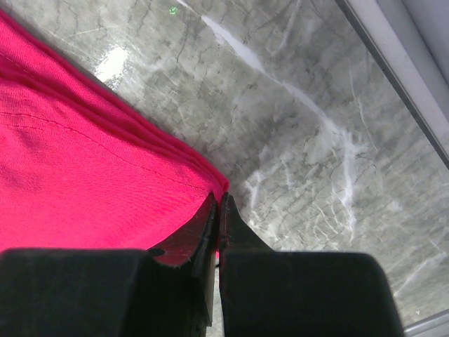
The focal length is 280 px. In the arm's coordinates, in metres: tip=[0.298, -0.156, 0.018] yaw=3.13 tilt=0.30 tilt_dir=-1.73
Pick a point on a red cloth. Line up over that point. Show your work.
Red cloth: at (94, 178)
Where the gripper would land: (220, 192)
Offset right in the image: about -0.065 m
Offset up in the image: about 0.014 m
Image right, in the arm's axes = (cos(yaw), sin(yaw)) = (cos(3.13), sin(3.13)) = (-1.000, 0.012)
Image up, in the arm's axes = (-sin(yaw), cos(yaw)) = (-0.012, -1.000)
Move = offset right * image right + offset up * image up = -0.065 * (-1.000, 0.012) + 0.014 * (-0.012, -1.000) = (0.065, -0.015) m
Target = tip + move = (0.298, -0.156) + (0.065, -0.015) = (0.363, -0.171) m
Length of the move = sqrt(0.065^2 + (-0.015)^2) = 0.067 m
Lined up to begin with (within 0.02 m)? 0.067 >= 0.02, so no
